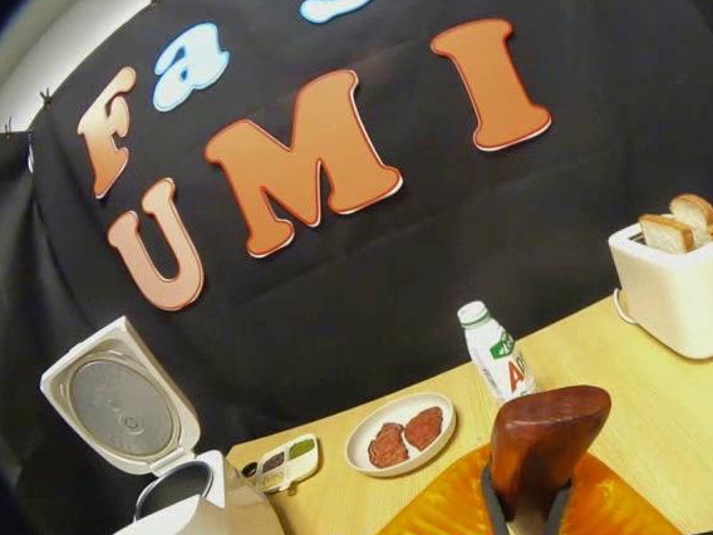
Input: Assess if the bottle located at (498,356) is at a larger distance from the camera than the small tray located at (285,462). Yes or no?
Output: no
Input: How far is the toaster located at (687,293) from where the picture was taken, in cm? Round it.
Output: ~32 cm
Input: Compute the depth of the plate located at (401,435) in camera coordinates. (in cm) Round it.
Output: ~59 cm
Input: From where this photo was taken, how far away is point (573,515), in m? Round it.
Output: ~0.07 m
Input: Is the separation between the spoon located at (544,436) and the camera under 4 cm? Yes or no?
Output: no
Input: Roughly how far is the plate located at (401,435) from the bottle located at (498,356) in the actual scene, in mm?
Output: ~249 mm
